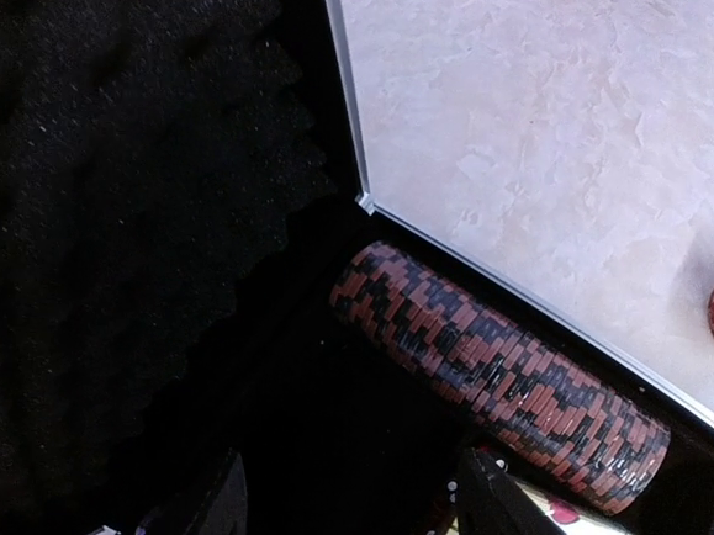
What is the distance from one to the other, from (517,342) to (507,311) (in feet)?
0.060

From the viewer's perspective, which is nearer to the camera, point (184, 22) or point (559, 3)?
point (184, 22)

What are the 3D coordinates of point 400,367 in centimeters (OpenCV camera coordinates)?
(1.7, 4.0, 17.1)

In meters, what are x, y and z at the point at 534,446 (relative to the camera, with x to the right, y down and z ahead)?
(0.060, 0.061, 0.131)

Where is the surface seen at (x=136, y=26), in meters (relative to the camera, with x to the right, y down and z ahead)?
(-0.039, -0.043, 0.062)

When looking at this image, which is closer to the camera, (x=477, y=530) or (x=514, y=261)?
(x=477, y=530)

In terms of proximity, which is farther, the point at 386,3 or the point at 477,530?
the point at 386,3

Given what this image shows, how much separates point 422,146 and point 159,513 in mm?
225

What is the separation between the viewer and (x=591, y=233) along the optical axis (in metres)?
0.191

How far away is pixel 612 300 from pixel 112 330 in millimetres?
199

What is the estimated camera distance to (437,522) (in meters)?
0.143

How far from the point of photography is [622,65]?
0.728 ft

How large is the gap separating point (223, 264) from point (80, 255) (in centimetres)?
6.4

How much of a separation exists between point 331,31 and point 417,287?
0.097 meters

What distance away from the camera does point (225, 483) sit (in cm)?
8.0

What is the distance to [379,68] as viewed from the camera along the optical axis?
0.269 m

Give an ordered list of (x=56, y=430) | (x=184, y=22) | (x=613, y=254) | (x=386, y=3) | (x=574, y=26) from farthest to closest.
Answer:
1. (x=386, y=3)
2. (x=574, y=26)
3. (x=613, y=254)
4. (x=56, y=430)
5. (x=184, y=22)

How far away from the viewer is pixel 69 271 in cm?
8.5

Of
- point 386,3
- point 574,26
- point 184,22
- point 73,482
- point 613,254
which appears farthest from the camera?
point 386,3

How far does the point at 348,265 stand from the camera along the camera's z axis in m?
0.169

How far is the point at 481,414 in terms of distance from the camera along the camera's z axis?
0.467 ft

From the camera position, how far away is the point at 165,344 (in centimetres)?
14.5

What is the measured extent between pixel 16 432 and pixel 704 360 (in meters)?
0.265
